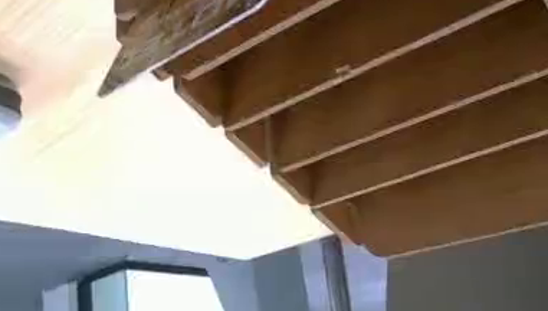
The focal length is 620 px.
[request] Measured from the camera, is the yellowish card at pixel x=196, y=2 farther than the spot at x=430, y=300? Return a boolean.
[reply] false
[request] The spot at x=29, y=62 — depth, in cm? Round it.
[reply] 35 cm
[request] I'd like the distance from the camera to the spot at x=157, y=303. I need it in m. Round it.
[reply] 3.71 m
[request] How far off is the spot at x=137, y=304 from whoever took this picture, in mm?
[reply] 3585 mm
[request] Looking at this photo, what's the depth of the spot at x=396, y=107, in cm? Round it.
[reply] 21 cm
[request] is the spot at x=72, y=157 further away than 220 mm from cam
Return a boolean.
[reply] true
